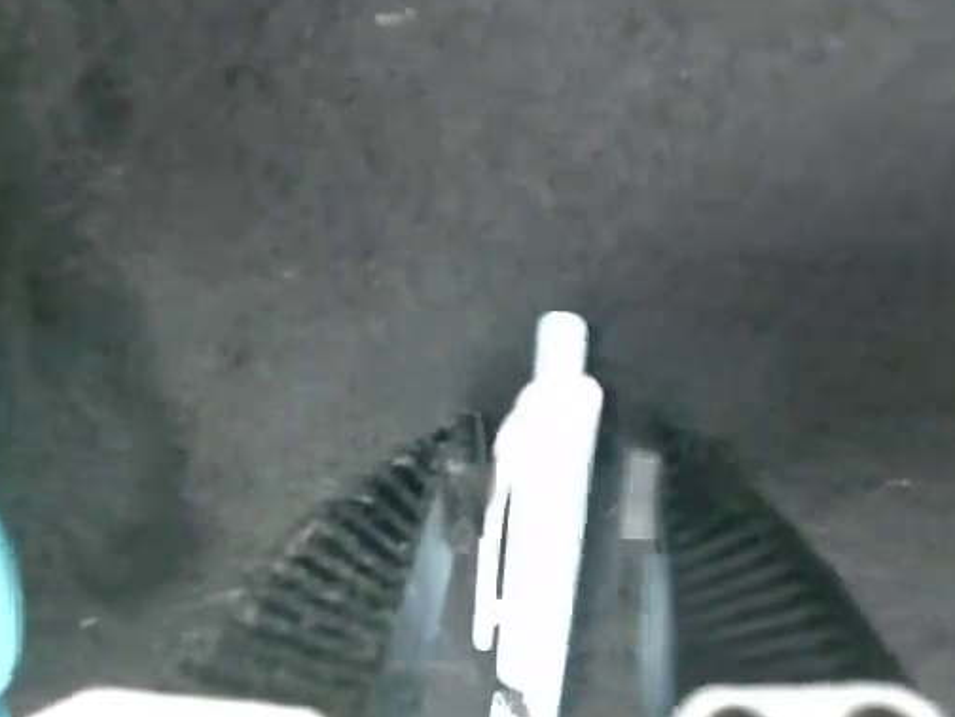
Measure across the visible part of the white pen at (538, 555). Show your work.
Physical size: about 1.6 cm
Endpoints: (477, 547), (580, 561)
Size in pixels = sqrt((580 - 477)^2 + (561 - 547)^2) = 104 px
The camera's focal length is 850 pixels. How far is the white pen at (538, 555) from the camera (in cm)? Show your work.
Distance from the camera = focal length * physical size / size in pixels = 850 * 1.6 / 104 = 13.1 cm
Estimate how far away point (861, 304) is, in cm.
10.5
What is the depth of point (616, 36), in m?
0.090
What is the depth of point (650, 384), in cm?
11.4
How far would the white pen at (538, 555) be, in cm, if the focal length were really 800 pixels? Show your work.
Distance from the camera = focal length * physical size / size in pixels = 800 * 1.6 / 104 = 12.3 cm
